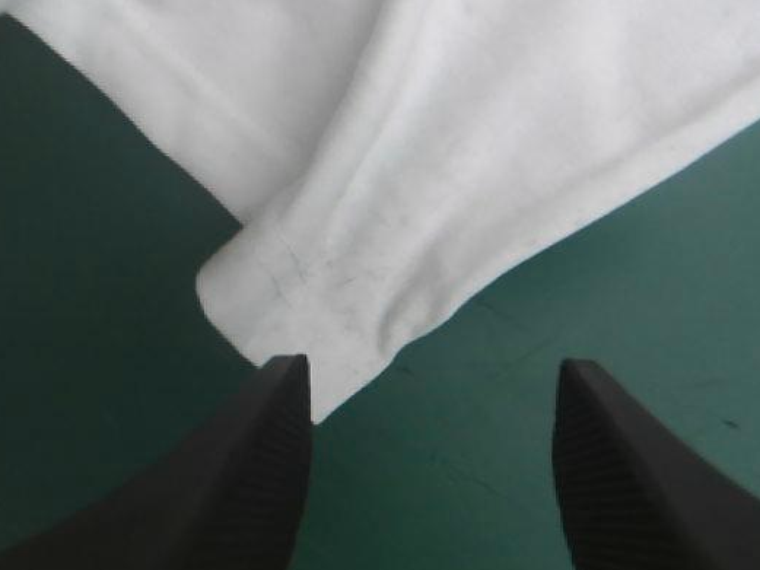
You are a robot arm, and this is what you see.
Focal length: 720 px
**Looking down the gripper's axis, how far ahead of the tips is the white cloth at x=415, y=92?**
Around 0.063 m.

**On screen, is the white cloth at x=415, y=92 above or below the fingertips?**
Above.

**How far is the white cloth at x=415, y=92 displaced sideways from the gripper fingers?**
0.004 m left.

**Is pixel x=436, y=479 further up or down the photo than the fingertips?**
Down.

